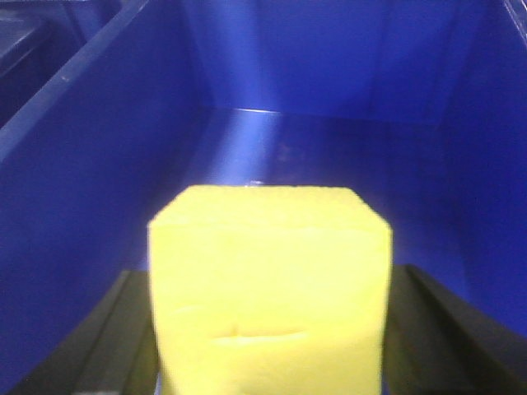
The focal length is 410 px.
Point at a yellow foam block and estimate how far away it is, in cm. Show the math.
Position in the image: (269, 276)
Endpoints: (151, 290), (387, 290)
Apparent size = 387 - 151 = 236 px
Actual size: about 4.9 cm
Depth = focal length * actual size / apparent size = 410 * 4.9 / 236 = 8.5 cm
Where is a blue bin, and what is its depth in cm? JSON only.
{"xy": [394, 100], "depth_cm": 49.1}
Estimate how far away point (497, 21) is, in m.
0.374
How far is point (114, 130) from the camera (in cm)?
34.4
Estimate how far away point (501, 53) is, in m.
0.359
